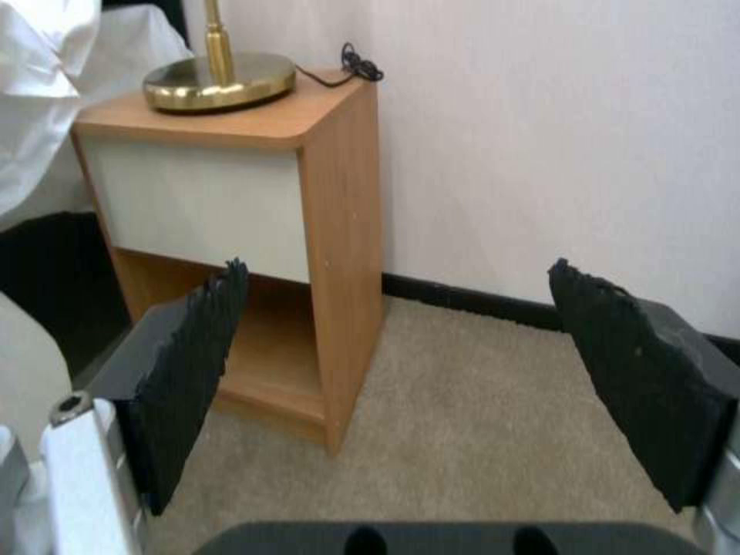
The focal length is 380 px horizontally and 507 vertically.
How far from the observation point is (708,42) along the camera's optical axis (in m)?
0.59

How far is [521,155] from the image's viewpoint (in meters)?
0.74

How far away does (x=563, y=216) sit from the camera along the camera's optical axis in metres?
0.76

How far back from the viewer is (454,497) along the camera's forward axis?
0.62 m

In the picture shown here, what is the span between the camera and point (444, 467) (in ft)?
2.16

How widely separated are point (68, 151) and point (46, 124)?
95 millimetres

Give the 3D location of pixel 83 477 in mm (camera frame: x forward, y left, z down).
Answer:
(59, 45, 24)

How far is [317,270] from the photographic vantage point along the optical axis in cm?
52.4

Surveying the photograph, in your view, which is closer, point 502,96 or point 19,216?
point 19,216

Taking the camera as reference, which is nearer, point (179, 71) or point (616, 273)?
point (179, 71)

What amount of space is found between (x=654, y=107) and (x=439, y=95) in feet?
1.21

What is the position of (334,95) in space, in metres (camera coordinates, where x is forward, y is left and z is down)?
(0.573, 0.054, -0.208)

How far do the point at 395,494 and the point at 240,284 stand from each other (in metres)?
0.58

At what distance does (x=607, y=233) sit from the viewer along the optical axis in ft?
2.44

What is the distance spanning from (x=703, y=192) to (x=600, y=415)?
34.9 cm

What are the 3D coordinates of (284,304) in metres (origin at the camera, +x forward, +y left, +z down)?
(0.832, 0.189, 0.045)

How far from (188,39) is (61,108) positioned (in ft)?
1.48

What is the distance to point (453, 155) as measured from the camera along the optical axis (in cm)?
78.8

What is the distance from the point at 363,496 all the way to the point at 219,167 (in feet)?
1.47

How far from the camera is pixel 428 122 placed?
77.9cm

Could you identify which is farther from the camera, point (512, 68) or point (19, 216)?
point (512, 68)
